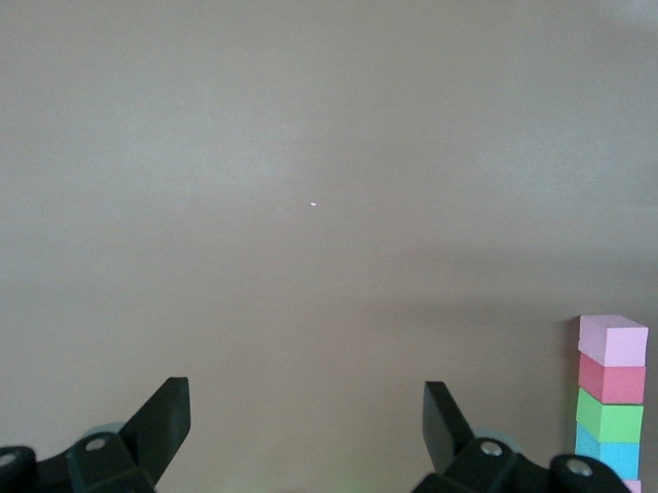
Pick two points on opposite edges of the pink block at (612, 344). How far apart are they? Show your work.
True span ~ 8.0 cm
Opposite edges: (612, 315), (612, 366)
Apparent span = 366 - 315 = 51 px
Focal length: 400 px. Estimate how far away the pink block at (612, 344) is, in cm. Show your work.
Distance from the camera = focal length * true span / apparent span = 400 * 8.0 / 51 = 62.7 cm
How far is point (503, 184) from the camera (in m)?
0.612
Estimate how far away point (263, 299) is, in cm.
64.5
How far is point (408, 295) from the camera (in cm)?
63.9
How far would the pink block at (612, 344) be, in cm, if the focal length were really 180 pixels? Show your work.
Distance from the camera = focal length * true span / apparent span = 180 * 8.0 / 51 = 28.2 cm
